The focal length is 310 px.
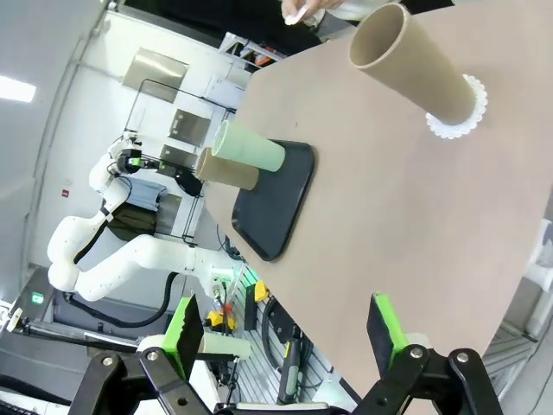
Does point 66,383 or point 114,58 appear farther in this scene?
point 114,58

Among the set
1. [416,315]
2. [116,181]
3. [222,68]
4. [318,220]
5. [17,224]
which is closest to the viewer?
[416,315]

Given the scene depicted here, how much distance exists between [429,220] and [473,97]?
166 millimetres

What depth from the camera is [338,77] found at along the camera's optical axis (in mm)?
621

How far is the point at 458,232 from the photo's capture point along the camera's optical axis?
1.032 ft

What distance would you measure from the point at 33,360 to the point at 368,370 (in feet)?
12.457

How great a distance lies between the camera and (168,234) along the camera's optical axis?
4.531 meters

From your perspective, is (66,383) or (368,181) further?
(66,383)

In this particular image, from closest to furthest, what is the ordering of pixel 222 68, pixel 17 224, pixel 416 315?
pixel 416 315 < pixel 17 224 < pixel 222 68

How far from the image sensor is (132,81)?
12.172 ft

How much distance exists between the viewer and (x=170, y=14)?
2149 mm

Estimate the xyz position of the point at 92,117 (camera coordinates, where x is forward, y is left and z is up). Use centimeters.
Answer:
(361.4, 254.0, 136.5)

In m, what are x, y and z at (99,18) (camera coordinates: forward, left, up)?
(3.164, 2.446, 2.715)

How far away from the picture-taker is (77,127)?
11.658ft

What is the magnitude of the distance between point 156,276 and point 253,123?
4.180m

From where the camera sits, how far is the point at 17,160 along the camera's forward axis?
2.473 metres

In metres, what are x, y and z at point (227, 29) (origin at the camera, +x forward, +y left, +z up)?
(2.247, 0.418, 1.546)

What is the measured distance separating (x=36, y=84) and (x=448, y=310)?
3664 millimetres

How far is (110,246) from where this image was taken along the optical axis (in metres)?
4.138

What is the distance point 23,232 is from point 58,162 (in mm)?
1085

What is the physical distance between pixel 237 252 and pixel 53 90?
340.6cm

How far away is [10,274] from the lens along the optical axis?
2.858m

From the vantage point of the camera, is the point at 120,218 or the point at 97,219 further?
the point at 120,218
